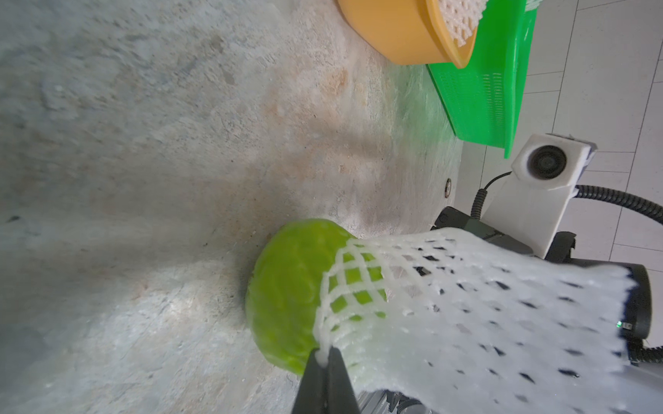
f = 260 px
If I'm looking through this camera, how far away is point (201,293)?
~119 mm
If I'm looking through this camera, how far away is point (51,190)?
~75 mm
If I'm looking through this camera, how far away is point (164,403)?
~112 mm
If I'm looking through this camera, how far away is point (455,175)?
~599 mm
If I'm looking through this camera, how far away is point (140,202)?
~94 mm
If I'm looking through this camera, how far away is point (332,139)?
~188 mm
